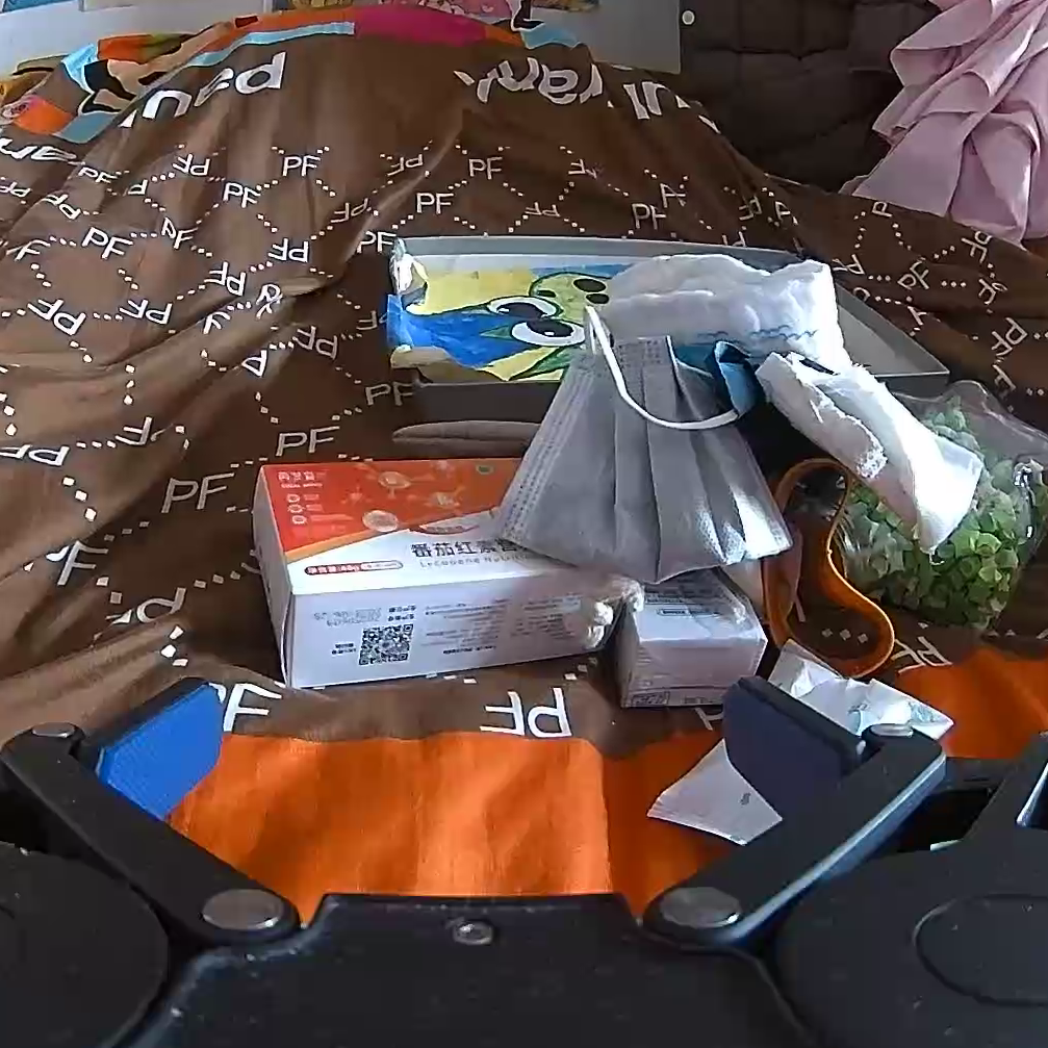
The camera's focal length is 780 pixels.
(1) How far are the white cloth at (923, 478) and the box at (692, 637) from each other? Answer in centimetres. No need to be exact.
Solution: About 12 cm apart.
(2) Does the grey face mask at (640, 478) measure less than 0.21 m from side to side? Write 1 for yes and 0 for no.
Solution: 1
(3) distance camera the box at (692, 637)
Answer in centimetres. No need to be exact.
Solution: Approximately 28 cm.
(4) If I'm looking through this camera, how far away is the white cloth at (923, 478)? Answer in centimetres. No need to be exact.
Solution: Depth: 28 cm.
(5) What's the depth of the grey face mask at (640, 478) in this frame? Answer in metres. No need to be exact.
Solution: Somewhere near 0.27 m.
